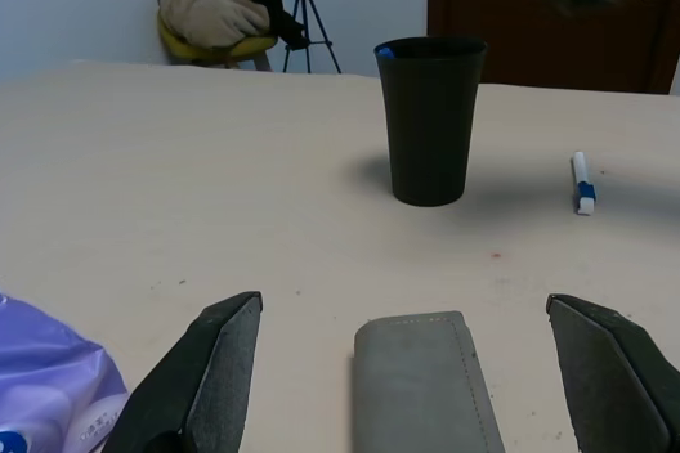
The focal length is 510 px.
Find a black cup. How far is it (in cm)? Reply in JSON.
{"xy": [429, 75], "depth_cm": 33.4}
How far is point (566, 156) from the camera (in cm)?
46.5
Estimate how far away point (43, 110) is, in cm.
72.1
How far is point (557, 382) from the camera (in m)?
0.244
